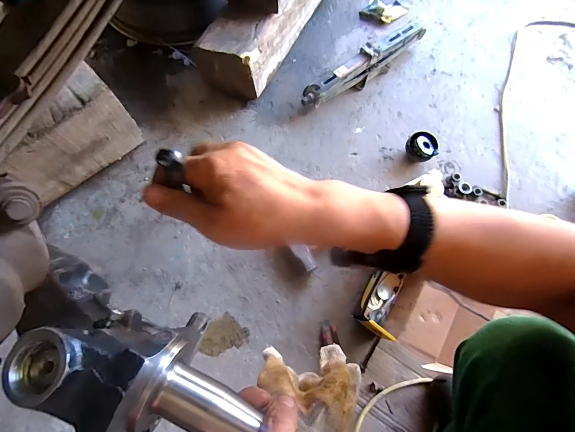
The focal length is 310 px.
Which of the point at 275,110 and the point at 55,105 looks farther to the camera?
the point at 275,110

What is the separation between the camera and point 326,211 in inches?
8.82

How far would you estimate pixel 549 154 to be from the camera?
76.3 centimetres

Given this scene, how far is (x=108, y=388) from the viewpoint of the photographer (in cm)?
19.2

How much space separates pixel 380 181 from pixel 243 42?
0.446 meters

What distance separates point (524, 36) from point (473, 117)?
1.138 feet

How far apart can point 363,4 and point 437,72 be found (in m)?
0.325

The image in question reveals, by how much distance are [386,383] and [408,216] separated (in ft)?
1.541

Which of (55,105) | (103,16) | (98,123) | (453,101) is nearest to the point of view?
(103,16)

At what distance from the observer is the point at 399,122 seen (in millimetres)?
797

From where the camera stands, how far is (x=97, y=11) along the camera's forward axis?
38.2cm

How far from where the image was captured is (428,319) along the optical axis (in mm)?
556

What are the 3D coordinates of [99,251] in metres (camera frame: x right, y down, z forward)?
(-0.402, 0.075, 0.662)

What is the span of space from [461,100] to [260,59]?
0.542 m

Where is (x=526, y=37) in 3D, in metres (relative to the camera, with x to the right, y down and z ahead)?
(0.695, -0.518, 0.897)

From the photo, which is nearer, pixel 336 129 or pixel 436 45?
pixel 336 129

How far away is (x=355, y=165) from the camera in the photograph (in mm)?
755

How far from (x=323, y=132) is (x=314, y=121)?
0.042 meters

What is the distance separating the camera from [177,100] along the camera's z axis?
815 mm

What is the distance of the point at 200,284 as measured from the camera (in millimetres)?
636

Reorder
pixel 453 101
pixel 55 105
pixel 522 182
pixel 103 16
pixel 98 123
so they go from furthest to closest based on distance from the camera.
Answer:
pixel 453 101, pixel 522 182, pixel 98 123, pixel 55 105, pixel 103 16

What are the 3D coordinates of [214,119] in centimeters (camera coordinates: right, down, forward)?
(-18.9, -24.9, 79.7)

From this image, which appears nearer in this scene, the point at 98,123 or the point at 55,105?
the point at 55,105
